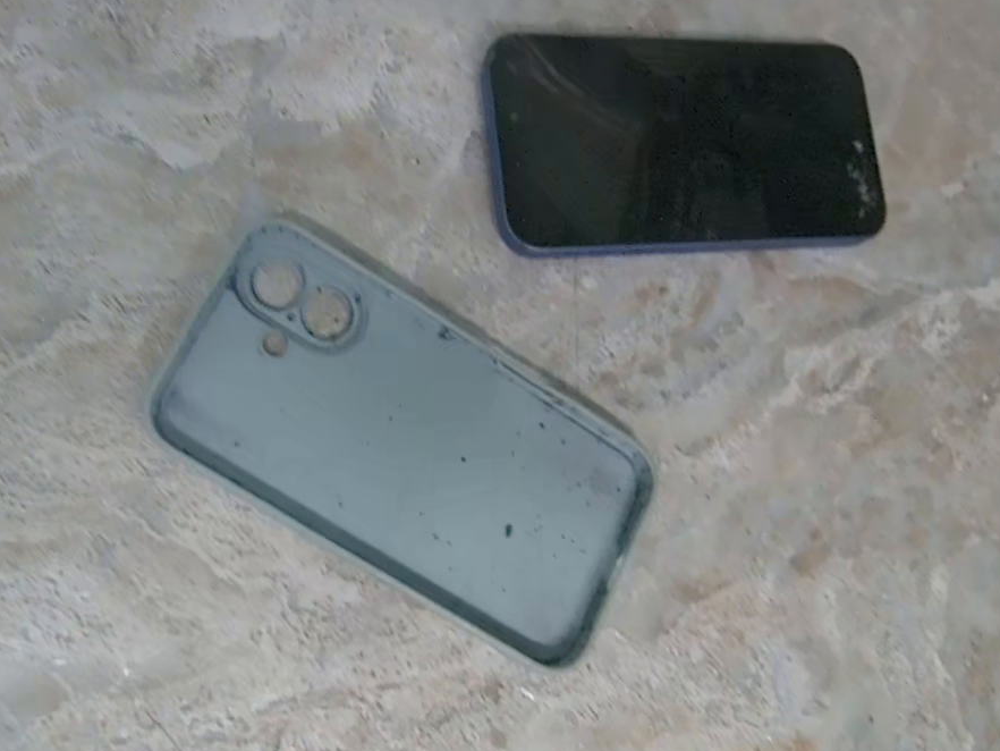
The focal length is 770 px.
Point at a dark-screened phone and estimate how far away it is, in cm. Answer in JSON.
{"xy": [681, 143], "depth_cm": 26.5}
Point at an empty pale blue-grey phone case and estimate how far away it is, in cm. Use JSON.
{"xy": [401, 444], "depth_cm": 23.9}
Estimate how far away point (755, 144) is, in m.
0.271
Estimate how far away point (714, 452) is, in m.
0.260
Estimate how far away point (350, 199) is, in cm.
24.9
